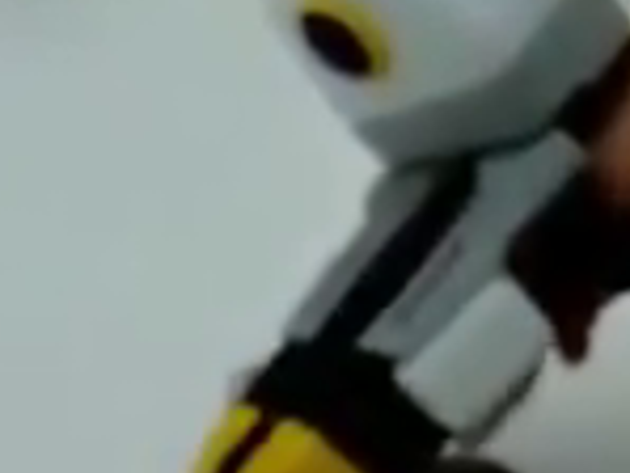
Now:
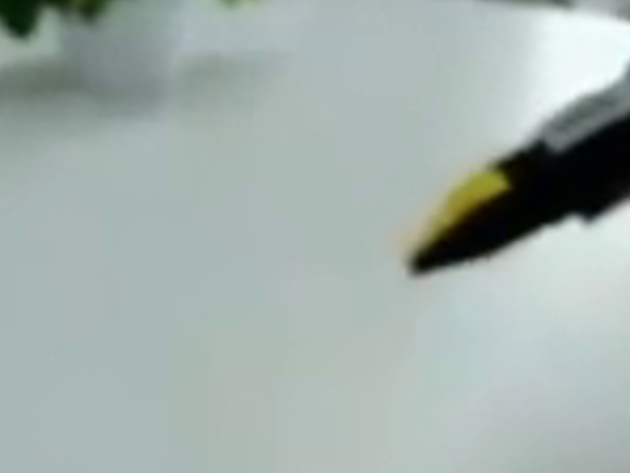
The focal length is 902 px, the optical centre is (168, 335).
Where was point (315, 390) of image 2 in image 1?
hidden
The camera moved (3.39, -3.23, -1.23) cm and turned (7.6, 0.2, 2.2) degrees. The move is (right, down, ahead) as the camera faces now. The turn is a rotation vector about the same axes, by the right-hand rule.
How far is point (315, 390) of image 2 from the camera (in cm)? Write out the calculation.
In image 1: hidden, so can't triangulate
Estimated depth ≈ 43.0 cm
